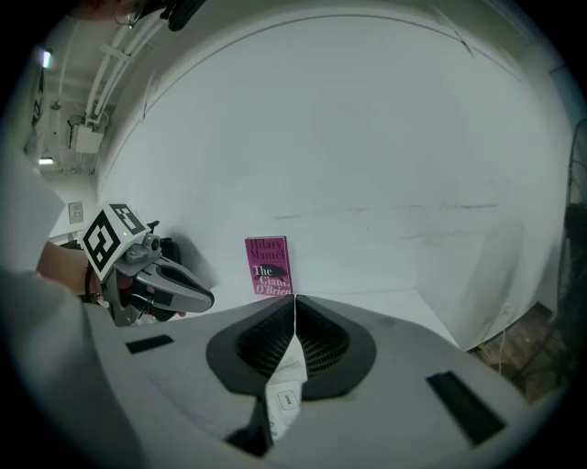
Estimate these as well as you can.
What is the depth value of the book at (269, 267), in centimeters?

51.4 cm from the camera.

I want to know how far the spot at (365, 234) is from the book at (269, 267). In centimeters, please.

That's roughly 36.7 cm.

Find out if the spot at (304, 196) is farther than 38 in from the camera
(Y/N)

N.

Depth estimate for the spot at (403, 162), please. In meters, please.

Somewhere near 0.362 m.

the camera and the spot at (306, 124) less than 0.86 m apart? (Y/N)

Y.

